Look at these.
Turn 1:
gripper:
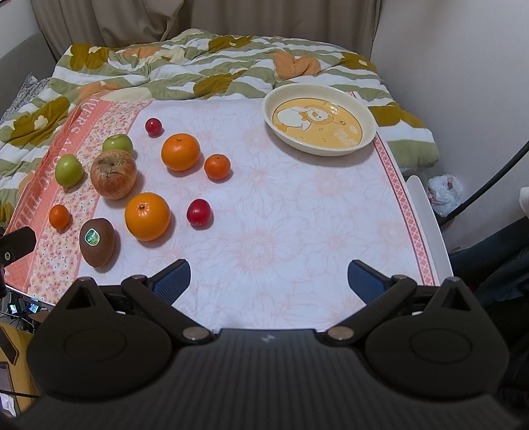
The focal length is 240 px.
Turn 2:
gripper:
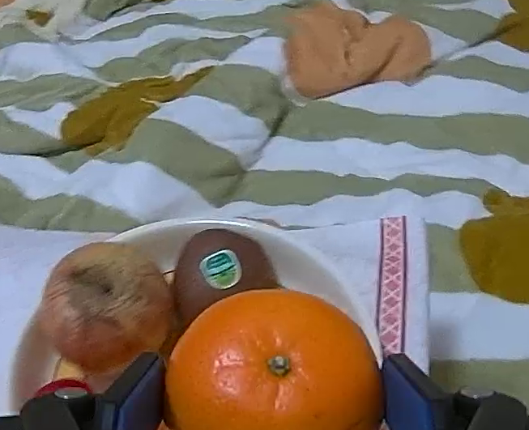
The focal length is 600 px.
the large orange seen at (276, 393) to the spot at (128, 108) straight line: 28.2 inches
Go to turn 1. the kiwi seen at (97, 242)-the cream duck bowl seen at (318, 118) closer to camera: The kiwi
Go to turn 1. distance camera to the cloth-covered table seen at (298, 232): 11.9 inches
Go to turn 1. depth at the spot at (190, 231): 11.6 inches
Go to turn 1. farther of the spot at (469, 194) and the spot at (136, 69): The spot at (136, 69)
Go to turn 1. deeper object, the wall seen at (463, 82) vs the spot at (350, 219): The wall seen at (463, 82)
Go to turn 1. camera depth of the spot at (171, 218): 11.9 inches
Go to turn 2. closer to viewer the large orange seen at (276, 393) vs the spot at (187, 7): The large orange seen at (276, 393)
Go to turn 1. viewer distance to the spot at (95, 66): 31.4 inches
